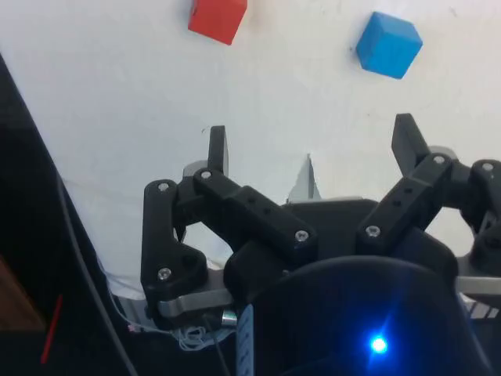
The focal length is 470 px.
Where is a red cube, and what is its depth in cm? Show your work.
Position in the image: (218, 17)
Edges: (190, 13), (240, 23)
Size in pixels = √((240 - 190)² + (23 - 13)²) = 51 px
Actual size ≈ 5.3 cm
Depth = focal length × actual size / size in pixels = 470 × 5.3 / 51 = 48.8 cm
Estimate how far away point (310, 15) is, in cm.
54.7
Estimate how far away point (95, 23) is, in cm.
55.1
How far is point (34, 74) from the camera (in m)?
0.598
